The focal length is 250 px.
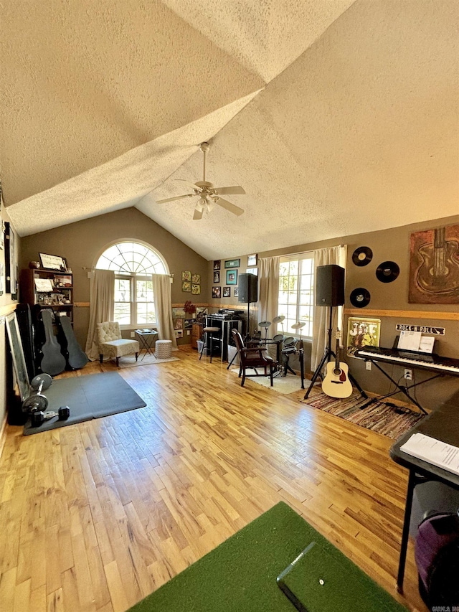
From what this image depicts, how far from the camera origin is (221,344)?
5.46 m

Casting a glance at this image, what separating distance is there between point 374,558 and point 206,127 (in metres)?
3.43

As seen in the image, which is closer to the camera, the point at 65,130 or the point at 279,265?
the point at 65,130

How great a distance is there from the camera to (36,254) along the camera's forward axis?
4715 mm

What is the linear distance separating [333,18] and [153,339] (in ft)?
19.2

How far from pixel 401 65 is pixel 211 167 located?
2.21 metres

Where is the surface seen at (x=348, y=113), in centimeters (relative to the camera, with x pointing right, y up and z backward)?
(102, 165, -211)

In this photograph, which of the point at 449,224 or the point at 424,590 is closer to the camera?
the point at 424,590

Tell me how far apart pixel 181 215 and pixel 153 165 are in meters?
2.13

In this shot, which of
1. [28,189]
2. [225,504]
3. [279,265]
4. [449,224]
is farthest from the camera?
[279,265]

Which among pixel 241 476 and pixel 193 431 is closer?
pixel 241 476

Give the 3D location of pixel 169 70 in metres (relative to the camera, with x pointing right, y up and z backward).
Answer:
(-0.39, 1.52, -1.59)

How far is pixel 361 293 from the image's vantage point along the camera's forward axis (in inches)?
143

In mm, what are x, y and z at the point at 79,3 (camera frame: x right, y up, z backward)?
(-721, 1455, -1189)

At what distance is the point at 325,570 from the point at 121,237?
19.7 feet

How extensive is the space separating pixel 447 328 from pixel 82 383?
500 cm

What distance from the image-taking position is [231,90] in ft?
6.31

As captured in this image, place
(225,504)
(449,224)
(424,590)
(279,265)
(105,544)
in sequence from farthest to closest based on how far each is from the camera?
(279,265)
(449,224)
(225,504)
(105,544)
(424,590)

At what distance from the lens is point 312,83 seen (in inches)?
78.4

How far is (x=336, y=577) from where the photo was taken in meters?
1.21

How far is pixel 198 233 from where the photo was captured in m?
5.62

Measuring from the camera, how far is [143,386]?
377 centimetres

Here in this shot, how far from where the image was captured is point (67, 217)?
13.4 feet
